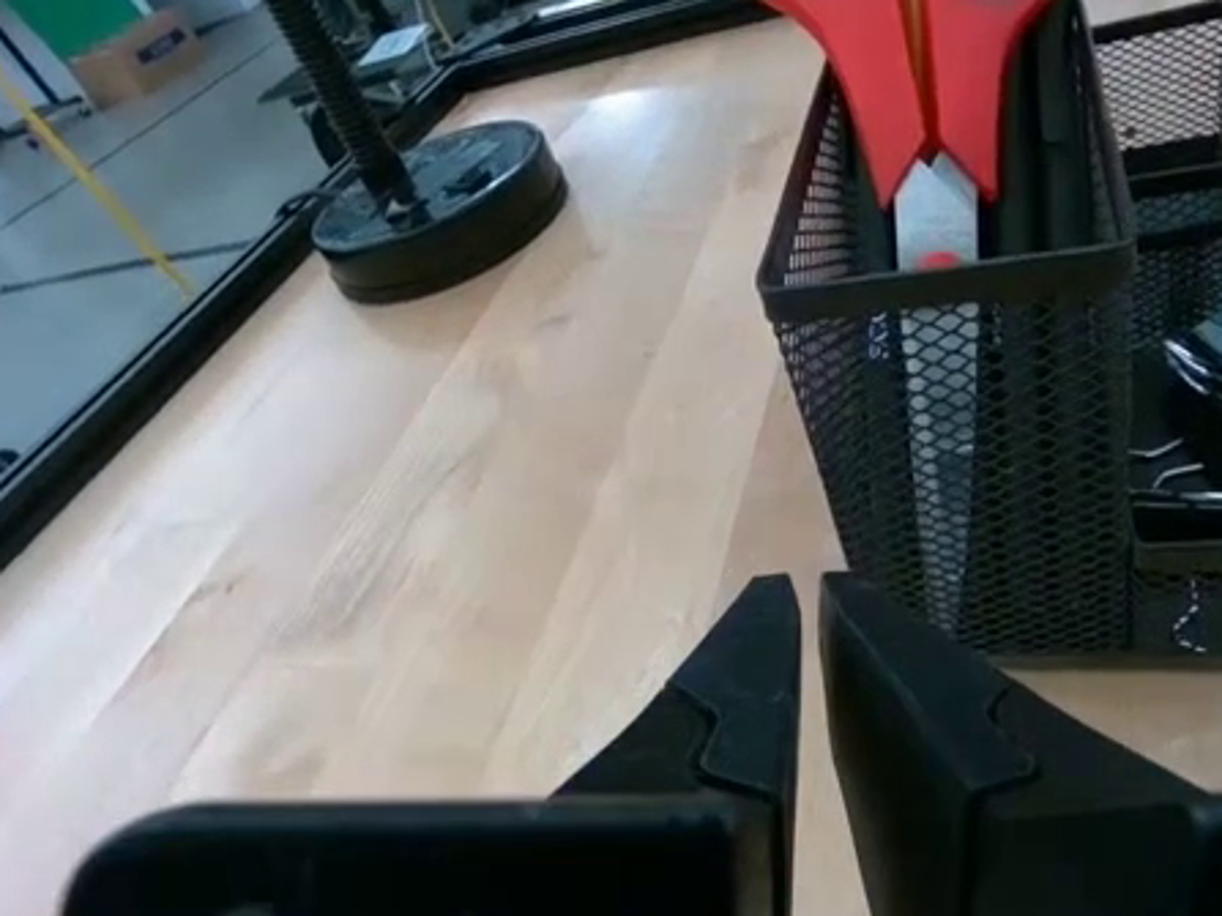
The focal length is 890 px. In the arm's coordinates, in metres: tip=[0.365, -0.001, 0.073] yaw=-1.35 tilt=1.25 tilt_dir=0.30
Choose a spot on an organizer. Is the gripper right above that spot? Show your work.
Organizer: pixel (1092, 414)
Spot straight below the gripper: (887, 894)
Error right in the image ≈ 0.048 m
Error up in the image ≈ 0.040 m
Image right, in the arm's axes = (cos(yaw), sin(yaw)) = (cos(-1.35), sin(-1.35)) = (0.219, -0.976)
Image up, in the arm's axes = (-sin(yaw), cos(yaw)) = (0.976, 0.219)
Move = error right * image right + error up * image up = 0.048 * (0.219, -0.976) + 0.040 * (0.976, 0.219) = (0.050, -0.038) m
New position = tip + move = (0.365, -0.001) + (0.050, -0.038) = (0.415, -0.039) m
Distance to move = sqrt(0.050^2 + (-0.038)^2) = 0.063 m
Lined up (within 0.02 m)? 0.063 >= 0.02, so no
